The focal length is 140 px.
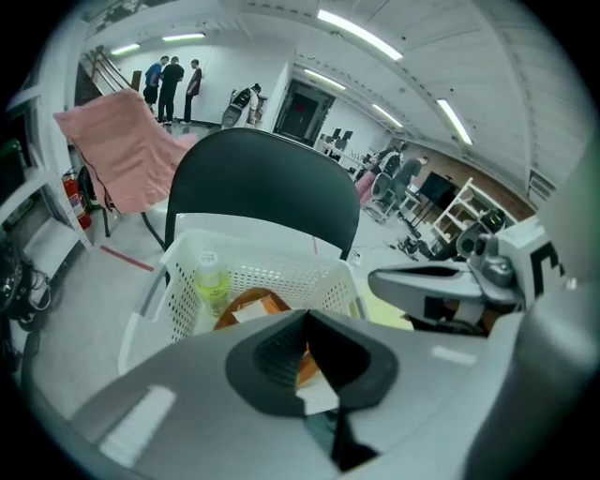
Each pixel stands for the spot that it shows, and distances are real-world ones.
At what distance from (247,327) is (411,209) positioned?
4966 mm

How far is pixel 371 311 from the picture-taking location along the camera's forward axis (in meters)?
0.467

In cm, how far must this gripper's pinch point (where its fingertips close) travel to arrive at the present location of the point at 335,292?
23.6

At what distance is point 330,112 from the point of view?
4.243m

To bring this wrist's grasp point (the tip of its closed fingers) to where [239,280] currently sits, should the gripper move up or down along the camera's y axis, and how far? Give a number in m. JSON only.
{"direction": "down", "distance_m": 0.050}

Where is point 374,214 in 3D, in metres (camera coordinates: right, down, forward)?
(1.481, -0.522, 2.819)

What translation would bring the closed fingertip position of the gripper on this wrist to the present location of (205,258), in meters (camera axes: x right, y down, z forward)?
(-0.153, -0.025, 0.071)

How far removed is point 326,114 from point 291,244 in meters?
5.769

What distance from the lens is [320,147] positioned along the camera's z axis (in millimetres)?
4762

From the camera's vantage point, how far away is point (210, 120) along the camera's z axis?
2439mm

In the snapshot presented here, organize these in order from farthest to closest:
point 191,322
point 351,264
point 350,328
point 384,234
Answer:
point 384,234, point 351,264, point 191,322, point 350,328

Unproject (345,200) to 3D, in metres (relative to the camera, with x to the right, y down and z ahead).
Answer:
(0.095, -0.091, 0.321)

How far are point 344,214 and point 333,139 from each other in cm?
448.3

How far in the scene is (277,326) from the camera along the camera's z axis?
74mm

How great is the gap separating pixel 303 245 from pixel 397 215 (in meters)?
3.894

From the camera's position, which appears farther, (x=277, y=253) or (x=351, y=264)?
(x=351, y=264)

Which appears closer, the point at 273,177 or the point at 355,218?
the point at 273,177

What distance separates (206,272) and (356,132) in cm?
652.7

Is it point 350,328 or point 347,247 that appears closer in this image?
point 350,328

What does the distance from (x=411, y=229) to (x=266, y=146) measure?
439.8 centimetres

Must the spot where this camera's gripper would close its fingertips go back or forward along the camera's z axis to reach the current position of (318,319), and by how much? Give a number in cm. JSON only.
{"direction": "back", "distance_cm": 2.4}

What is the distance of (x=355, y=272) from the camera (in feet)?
4.161

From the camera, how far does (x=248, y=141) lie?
0.231 meters

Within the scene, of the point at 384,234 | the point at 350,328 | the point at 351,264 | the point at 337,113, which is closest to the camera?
the point at 350,328

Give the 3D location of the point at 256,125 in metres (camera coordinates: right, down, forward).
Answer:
(-1.172, -2.734, 2.755)

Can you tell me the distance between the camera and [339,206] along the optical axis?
32.2 cm

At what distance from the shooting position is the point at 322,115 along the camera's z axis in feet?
14.814
